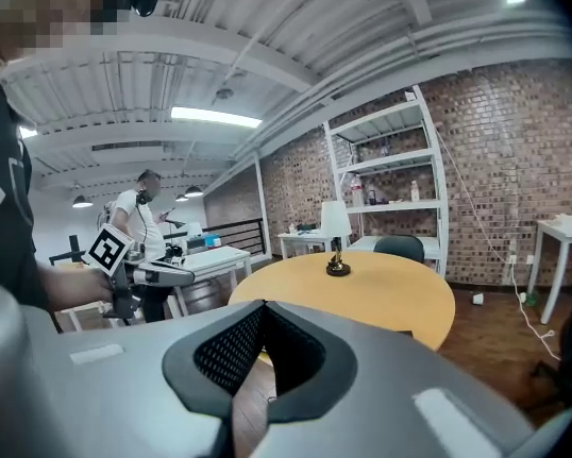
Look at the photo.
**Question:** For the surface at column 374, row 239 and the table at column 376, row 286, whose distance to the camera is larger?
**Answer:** The surface at column 374, row 239, it's more distant.

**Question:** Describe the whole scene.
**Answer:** A gripper with dark, mesh-lined jaws is in the foreground, facing a round wooden table with a small white-shaded lamp on it. Behind it are a tall white shelving unit, white tables and a brick wall under a white ceiling with exposed beams. On the left, a person in a white shirt stands by a white table, and part of another person in dark clothing is close to the camera.

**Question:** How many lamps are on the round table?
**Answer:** One.

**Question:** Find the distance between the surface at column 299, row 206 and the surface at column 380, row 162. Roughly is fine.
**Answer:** Approximately 1.9m.

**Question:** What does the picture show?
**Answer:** A wide-angle view from a gripper shows a workshop-like room with a round yellowish wooden table holding a small lamp, and people standing on the left.

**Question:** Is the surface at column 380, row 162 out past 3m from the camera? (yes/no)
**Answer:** no

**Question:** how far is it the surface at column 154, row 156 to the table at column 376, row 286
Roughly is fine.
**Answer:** 4.3m or so.

